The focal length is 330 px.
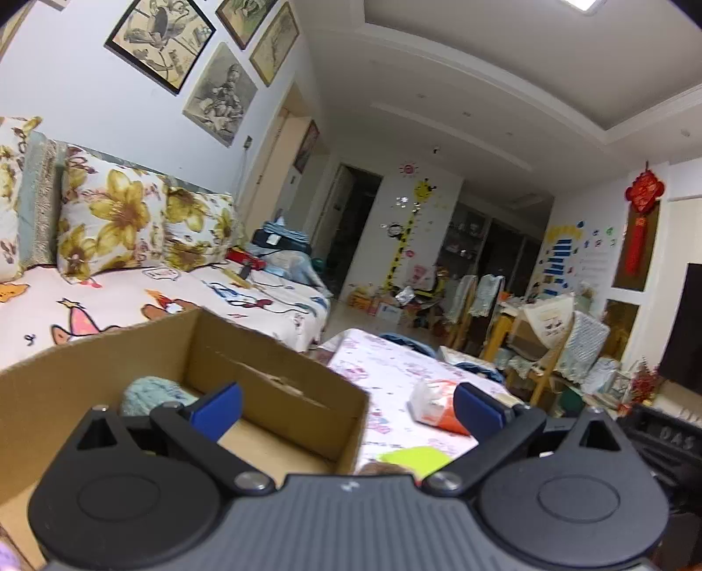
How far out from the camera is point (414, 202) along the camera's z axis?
3.543m

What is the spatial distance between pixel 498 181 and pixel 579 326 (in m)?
2.227

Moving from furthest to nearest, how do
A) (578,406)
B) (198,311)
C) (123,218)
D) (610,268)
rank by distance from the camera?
(610,268)
(578,406)
(123,218)
(198,311)

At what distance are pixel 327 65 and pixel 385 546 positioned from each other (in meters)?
2.669

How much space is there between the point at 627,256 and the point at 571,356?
797 mm

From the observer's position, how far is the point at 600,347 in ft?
4.687

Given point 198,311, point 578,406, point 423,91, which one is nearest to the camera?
point 198,311

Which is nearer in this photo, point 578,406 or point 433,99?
point 578,406

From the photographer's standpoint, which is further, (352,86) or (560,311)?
(352,86)

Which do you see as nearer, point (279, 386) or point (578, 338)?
point (279, 386)

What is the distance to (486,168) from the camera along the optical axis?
2845 millimetres

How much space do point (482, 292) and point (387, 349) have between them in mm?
1449

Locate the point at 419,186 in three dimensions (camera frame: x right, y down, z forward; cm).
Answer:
(80.4, -138.4, 350.9)

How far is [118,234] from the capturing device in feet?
2.188

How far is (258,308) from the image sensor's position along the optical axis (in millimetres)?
1037

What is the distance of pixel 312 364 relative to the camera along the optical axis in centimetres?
27.1

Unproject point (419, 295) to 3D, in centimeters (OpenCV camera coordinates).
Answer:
(80.3, -14.9, 366.6)

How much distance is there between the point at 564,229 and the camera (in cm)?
236.4

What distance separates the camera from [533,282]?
268.6cm

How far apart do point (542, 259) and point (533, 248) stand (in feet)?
4.351

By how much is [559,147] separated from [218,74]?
2270mm

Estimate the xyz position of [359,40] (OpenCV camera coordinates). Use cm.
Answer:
(6.9, -167.5, 154.6)

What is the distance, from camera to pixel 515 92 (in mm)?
1490
